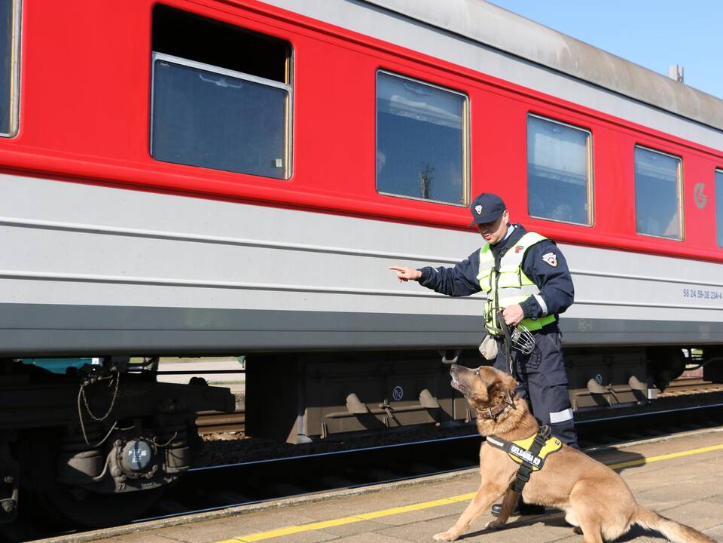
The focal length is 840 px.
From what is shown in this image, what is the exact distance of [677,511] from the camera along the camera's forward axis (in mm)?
4708

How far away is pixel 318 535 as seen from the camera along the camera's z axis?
431 centimetres

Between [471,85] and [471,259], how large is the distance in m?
1.59

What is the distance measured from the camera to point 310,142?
5009 mm

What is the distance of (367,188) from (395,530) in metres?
2.10

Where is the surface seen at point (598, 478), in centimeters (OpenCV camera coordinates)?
(114, 99, 402)

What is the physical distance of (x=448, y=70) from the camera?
5791 mm

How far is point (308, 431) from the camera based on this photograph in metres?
5.22

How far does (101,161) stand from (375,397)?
2.47m

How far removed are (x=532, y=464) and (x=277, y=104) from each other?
2.49m

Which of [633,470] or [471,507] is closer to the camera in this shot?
[471,507]

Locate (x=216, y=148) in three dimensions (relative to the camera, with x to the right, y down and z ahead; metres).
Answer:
(-0.80, -0.68, 4.64)

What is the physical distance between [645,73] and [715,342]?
2.67 m

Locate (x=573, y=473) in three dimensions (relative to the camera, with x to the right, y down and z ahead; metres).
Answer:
(1.03, 0.98, 4.05)

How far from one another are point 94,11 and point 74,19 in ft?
0.39

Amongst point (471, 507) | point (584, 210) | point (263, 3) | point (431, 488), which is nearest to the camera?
point (471, 507)

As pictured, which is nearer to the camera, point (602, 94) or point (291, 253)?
point (291, 253)

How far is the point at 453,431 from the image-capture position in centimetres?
889

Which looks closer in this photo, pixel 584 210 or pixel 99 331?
pixel 99 331

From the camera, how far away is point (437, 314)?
224 inches

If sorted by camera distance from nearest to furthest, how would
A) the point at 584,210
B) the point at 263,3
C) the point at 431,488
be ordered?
the point at 263,3 < the point at 431,488 < the point at 584,210

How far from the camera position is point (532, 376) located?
4.73 m

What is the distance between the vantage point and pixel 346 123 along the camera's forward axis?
521 centimetres
